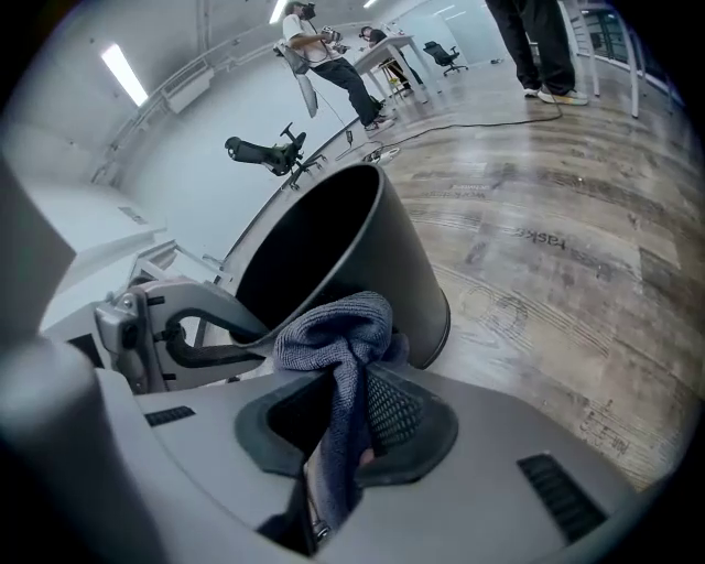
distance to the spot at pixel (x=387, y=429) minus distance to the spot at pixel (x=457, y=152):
-0.38 m
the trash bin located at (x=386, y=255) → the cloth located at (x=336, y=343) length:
0.06 m
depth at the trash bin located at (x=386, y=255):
0.11 m
